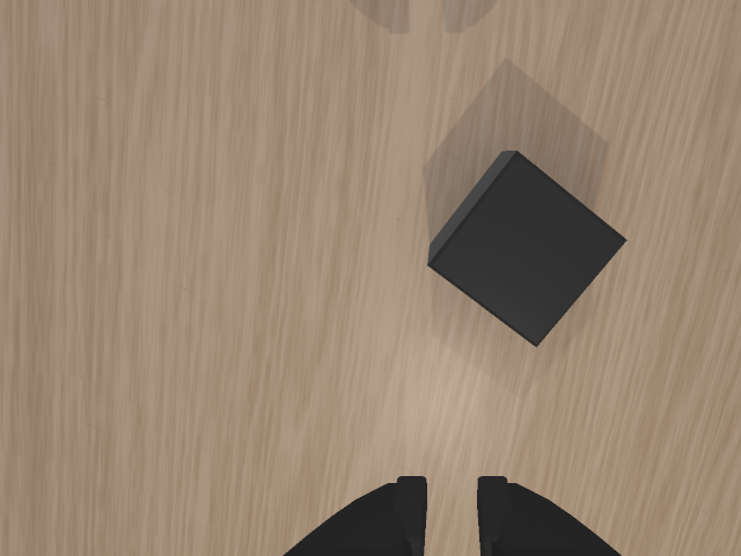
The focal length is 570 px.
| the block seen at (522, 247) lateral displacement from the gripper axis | right by 0.027 meters |
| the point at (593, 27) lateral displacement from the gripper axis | right by 0.063 meters |
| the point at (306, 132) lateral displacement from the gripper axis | left by 0.068 meters |
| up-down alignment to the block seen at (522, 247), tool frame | up by 0.034 meters |
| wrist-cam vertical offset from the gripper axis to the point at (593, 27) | up by 0.124 meters |
